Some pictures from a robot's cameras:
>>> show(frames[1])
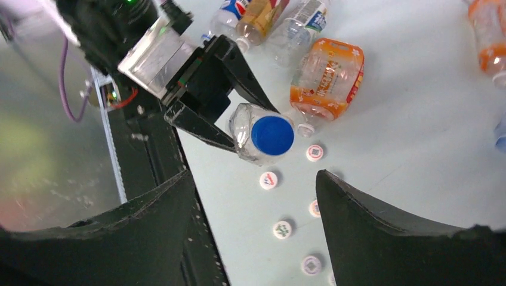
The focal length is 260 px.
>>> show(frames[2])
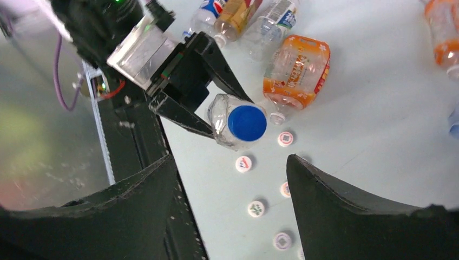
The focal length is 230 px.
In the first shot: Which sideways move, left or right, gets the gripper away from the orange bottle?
left

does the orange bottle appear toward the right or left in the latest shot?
right

